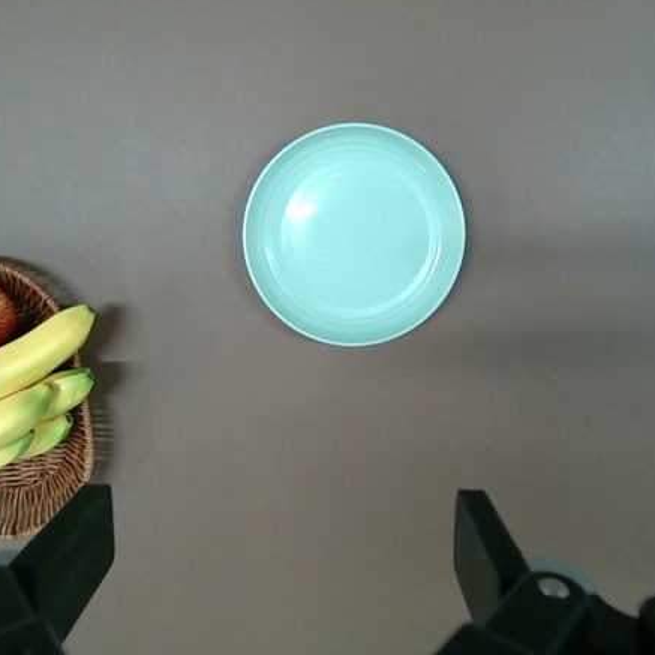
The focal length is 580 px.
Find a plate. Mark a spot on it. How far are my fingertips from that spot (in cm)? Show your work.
Where the fingertips would meet: at (285, 521), depth ≈ 16.4 cm
Plate: at (354, 233), depth ≈ 53.8 cm
Forward = object depth - fingertip depth = 53.8 - 16.4 = 37.4 cm
Right of the fingertips ≈ 4.0 cm
Down from the fingertips ≈ -12.6 cm
Straight-line distance = √(forward² + right² + down²) = √(37.4² + 4.0² + (-12.6)²) = 39.7 cm
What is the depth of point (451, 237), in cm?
52.5
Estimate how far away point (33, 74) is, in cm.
53.0
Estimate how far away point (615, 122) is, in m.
0.522
